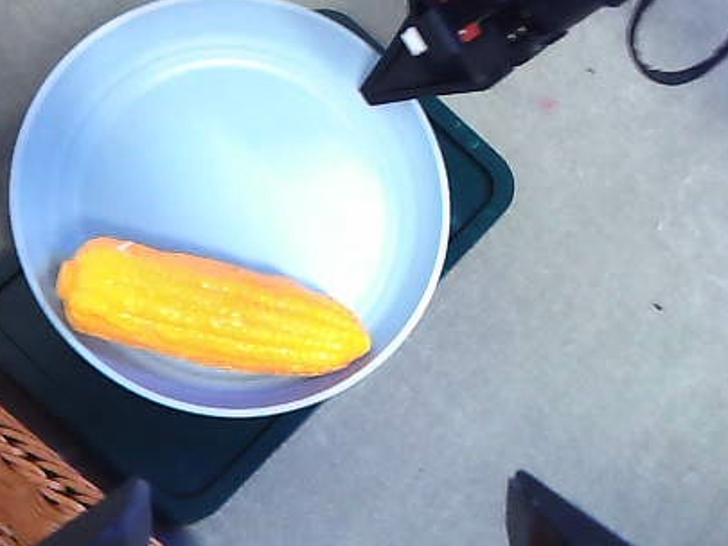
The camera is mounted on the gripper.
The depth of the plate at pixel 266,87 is 44.2 cm.
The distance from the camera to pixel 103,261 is 36.8 cm.
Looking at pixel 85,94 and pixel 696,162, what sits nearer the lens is pixel 85,94.
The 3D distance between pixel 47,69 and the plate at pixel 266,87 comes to 12.2 cm.
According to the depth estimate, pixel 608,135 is 50.1 cm from the camera.
